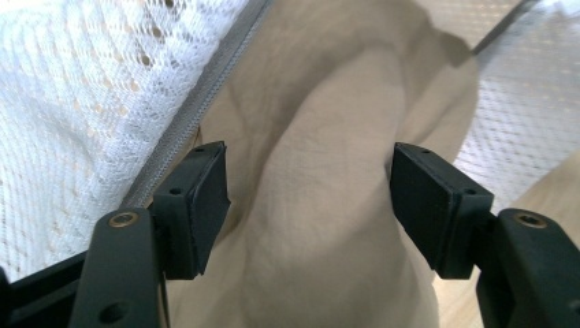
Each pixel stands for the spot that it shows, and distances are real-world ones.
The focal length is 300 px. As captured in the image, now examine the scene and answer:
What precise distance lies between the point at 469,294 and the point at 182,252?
17.7 centimetres

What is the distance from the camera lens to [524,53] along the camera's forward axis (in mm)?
211

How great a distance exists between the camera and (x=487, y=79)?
21.4cm

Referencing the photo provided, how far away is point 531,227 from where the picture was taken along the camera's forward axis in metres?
0.07

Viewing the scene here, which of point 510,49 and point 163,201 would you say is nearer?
point 163,201

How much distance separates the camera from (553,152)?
0.20m

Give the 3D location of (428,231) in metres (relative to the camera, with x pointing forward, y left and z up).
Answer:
(0.078, -0.036, -0.018)

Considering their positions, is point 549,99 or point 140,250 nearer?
point 140,250

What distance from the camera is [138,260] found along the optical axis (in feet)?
0.18

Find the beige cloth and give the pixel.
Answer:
[328, 205]

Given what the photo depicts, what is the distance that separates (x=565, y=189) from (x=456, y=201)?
0.21m

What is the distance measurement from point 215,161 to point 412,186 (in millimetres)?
59

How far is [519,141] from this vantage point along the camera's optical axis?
207mm

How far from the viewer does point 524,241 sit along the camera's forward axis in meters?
0.06

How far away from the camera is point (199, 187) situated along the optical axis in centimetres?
7.3

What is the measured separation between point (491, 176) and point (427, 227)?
0.16 metres

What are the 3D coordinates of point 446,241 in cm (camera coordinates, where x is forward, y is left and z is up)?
(7.3, -3.9, -1.9)

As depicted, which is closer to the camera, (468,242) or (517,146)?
(468,242)
